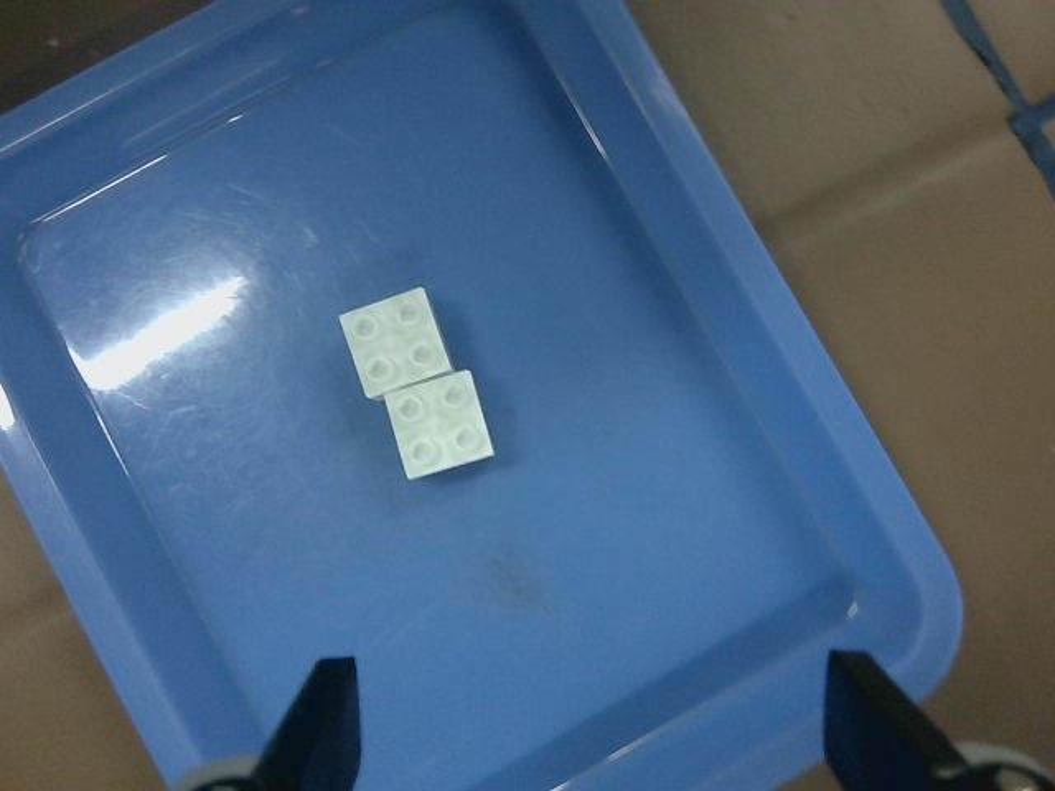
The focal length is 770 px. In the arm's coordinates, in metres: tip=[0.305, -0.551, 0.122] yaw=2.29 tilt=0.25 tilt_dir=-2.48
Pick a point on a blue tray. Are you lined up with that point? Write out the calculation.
Blue tray: pixel (605, 605)
Spot straight below the gripper: (560, 596)
Error right in the image ≈ 0.017 m
Error up in the image ≈ -0.004 m
Image right, in the arm's axes = (cos(yaw), sin(yaw)) = (cos(2.29), sin(2.29)) = (-0.659, 0.752)
Image up, in the arm's axes = (-sin(yaw), cos(yaw)) = (-0.752, -0.659)
Move = error right * image right + error up * image up = 0.017 * (-0.659, 0.752) + (-0.004) * (-0.752, -0.659) = (-0.008, 0.015) m
New position = tip + move = (0.305, -0.551) + (-0.008, 0.015) = (0.297, -0.536) m
Length of the move = sqrt((-0.008)^2 + 0.015^2) = 0.017 m
Lined up (within 0.02 m)? 0.017 < 0.02, so yes
